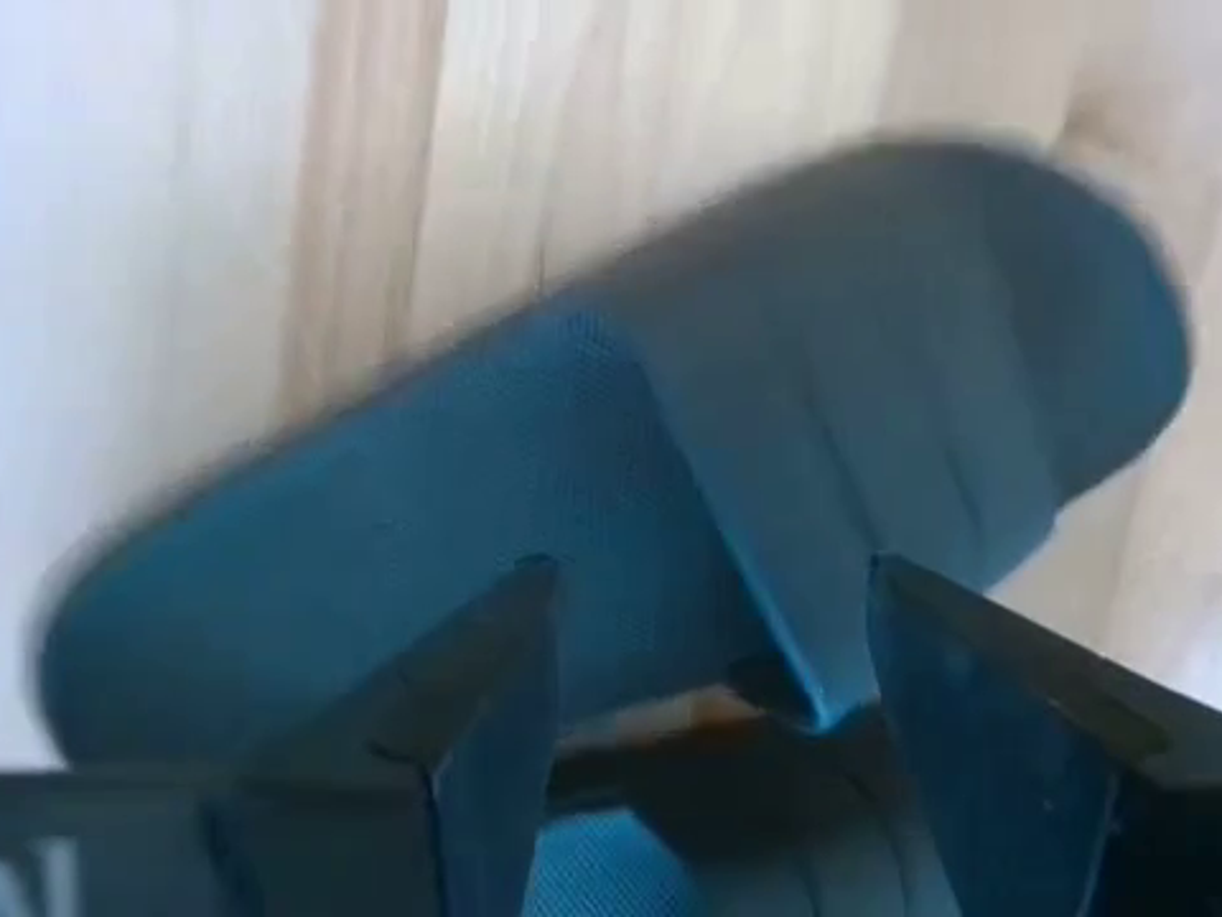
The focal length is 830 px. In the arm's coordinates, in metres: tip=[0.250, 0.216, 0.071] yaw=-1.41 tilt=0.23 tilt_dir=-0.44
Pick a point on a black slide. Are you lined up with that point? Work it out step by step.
Black slide: pixel (609, 459)
Spot straight below the gripper: (673, 505)
Gap right in the picture ~ -0.013 m
Gap up in the picture ~ 0.009 m
Picture right, in the arm's axes = (cos(yaw), sin(yaw)) = (cos(-1.41), sin(-1.41)) = (0.160, -0.987)
Picture up, in the arm's axes = (-sin(yaw), cos(yaw)) = (0.987, 0.160)
Move = gap right * picture right + gap up * picture up = -0.013 * (0.160, -0.987) + 0.009 * (0.987, 0.160) = (0.007, 0.014) m
New position = tip + move = (0.250, 0.216) + (0.007, 0.014) = (0.257, 0.230) m
Length of the move = sqrt(0.007**2 + 0.014**2) = 0.016 m
Lined up (within 0.02 m)? 0.016 < 0.02, so yes
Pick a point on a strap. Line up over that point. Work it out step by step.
Strap: pixel (823, 459)
Spot straight below the gripper: (673, 505)
Gap right in the picture ~ 0.020 m
Gap up in the picture ~ 0.014 m
Picture right, in the arm's axes = (cos(yaw), sin(yaw)) = (cos(-1.41), sin(-1.41)) = (0.160, -0.987)
Picture up, in the arm's axes = (-sin(yaw), cos(yaw)) = (0.987, 0.160)
Move = gap right * picture right + gap up * picture up = 0.020 * (0.160, -0.987) + 0.014 * (0.987, 0.160) = (0.017, -0.018) m
New position = tip + move = (0.250, 0.216) + (0.017, -0.018) = (0.267, 0.198) m
Length of the move = sqrt(0.017**2 + (-0.018)**2) = 0.025 m
Lined up before moving (within 0.02 m)? 0.025 >= 0.02, so no
